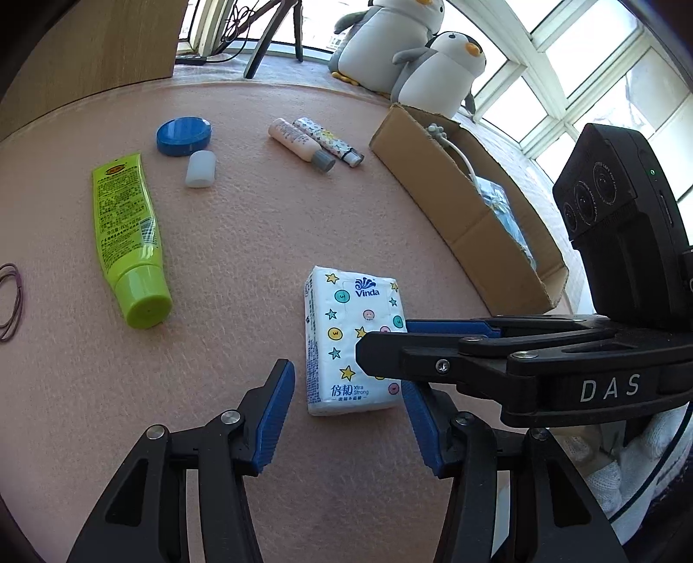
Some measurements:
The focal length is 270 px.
Determine whether point x=236, y=385 is positioned at a distance of less than 200 millimetres from the camera.
A: Yes
B: No
=> A
distance camera point x=283, y=154
A: 99 millimetres
B: 144 millimetres
C: 210 millimetres
D: 68 millimetres
=> C
For this image, determine the depth of point x=316, y=166.
A: 216 millimetres
B: 342 millimetres
=> A
Estimate depth: point x=360, y=172.
A: 244 millimetres
B: 473 millimetres
=> A
camera to point x=206, y=326 distance pls
A: 275 millimetres
B: 126 millimetres
=> B
